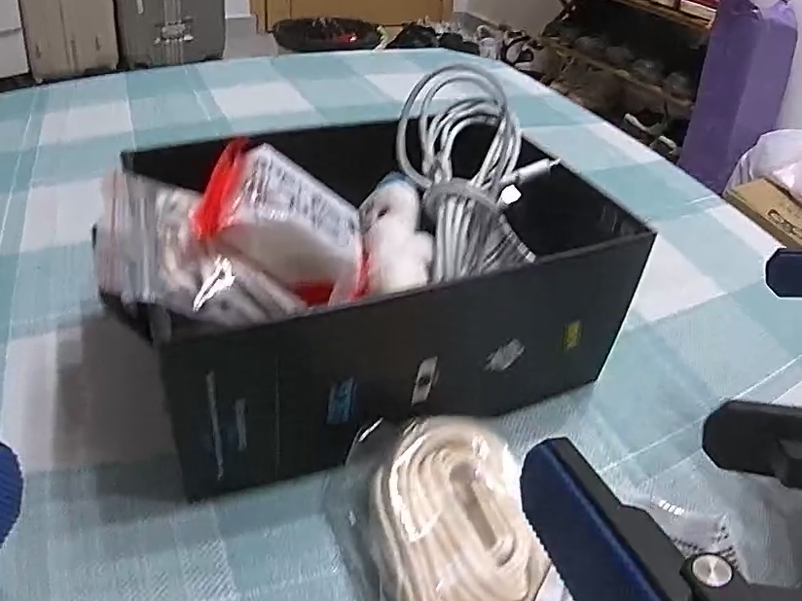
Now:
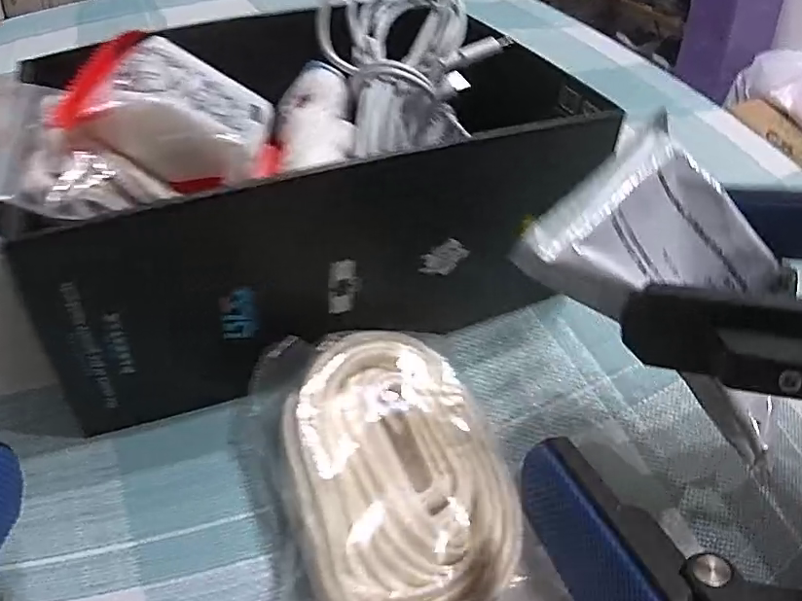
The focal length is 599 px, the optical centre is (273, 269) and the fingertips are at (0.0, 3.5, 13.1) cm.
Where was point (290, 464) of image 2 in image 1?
[382, 527]
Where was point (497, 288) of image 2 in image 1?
[542, 378]
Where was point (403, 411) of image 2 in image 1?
[471, 484]
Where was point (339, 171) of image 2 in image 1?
[435, 290]
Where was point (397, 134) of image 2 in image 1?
[465, 246]
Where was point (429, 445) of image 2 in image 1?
[493, 512]
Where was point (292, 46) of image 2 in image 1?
[366, 155]
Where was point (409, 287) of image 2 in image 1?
[474, 379]
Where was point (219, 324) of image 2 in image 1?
[326, 410]
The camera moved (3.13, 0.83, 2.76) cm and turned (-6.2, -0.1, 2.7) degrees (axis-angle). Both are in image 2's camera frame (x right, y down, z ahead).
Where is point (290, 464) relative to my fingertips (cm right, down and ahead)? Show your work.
Match in image 1: (382, 527)
Lens distortion: too large to triangulate
Depth by eye ≈ 14.3 cm
Right of the camera = (x - centre x) · depth / focal length = (290 - 273) · 14.3 / 599 = 0.4 cm
Down from the camera = (y - centre y) · depth / focal length = (464 - 269) · 14.3 / 599 = 4.7 cm
Offset = (right, down, depth) - fingertips = (0.4, 4.7, 14.3) - (0.0, 3.5, 13.1) = (0.4, 1.2, 1.2) cm
Is that point where the fingertips would close? maybe
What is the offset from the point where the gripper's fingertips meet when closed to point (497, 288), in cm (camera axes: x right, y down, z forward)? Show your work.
Match in image 1: (542, 378)
Lens distortion: too large to triangulate
Depth by eye ≈ 18.7 cm
Right of the camera ≈ 7.4 cm
Down from the camera ≈ 0.6 cm
Offset = (right, down, depth) - fingertips = (7.4, 0.6, 18.7) - (0.0, 3.5, 13.1) = (7.4, -2.9, 5.6) cm
Is that point where the fingertips would close? no
